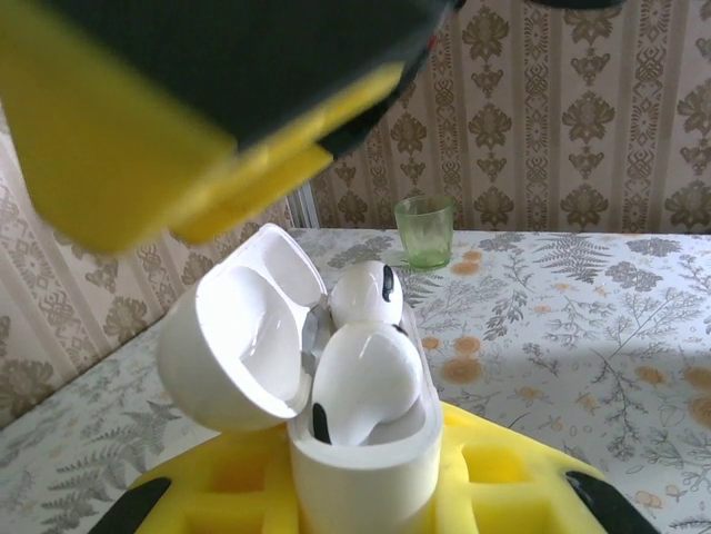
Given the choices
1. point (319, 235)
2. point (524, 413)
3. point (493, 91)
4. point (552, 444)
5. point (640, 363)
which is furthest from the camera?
point (319, 235)

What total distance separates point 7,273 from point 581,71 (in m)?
0.773

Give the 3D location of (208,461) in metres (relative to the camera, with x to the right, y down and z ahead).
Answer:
(-0.023, 0.030, 0.066)

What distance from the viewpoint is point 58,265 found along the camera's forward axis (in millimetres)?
529

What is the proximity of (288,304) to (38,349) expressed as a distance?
1.907 feet

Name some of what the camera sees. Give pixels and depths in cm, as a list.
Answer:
- white charging case (362,474): 5.0 cm

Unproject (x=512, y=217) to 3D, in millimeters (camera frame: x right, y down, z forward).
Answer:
(264, -86, 743)

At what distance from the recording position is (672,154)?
59.8 cm

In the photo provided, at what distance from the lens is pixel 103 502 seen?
35.9 centimetres

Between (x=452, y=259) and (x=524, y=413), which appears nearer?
(x=524, y=413)

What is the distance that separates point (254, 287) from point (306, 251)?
2.332ft

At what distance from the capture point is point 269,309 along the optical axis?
0.070 m

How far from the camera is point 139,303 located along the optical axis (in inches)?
24.66

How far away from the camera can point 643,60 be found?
56.7cm

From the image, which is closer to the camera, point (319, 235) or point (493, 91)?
point (493, 91)

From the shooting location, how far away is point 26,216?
1.627 ft

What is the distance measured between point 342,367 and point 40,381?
1.983ft

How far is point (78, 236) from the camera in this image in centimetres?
6.8
